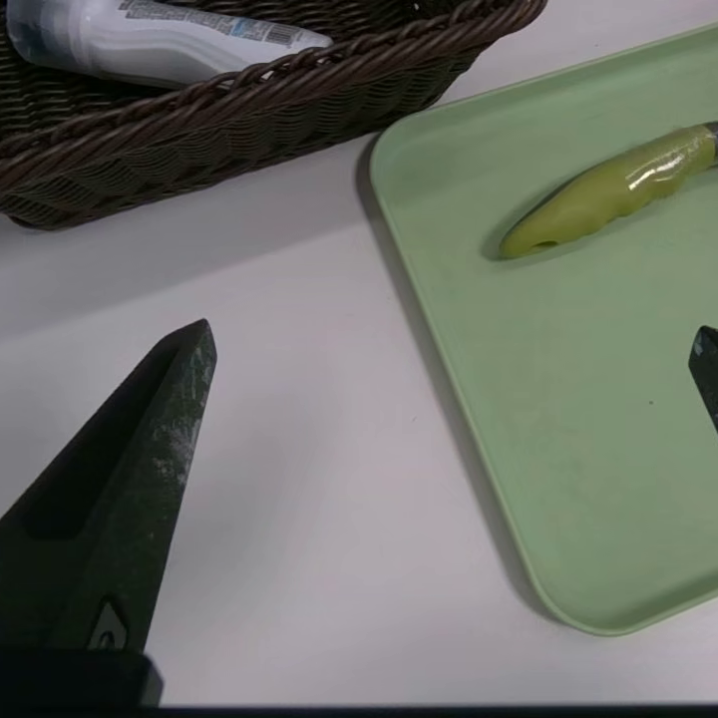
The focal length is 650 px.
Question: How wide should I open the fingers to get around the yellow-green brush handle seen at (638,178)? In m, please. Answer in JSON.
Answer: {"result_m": 0.027}

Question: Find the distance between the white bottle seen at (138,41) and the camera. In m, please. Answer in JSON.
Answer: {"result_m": 0.297}

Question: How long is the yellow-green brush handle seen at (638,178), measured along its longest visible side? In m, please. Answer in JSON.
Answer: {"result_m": 0.117}

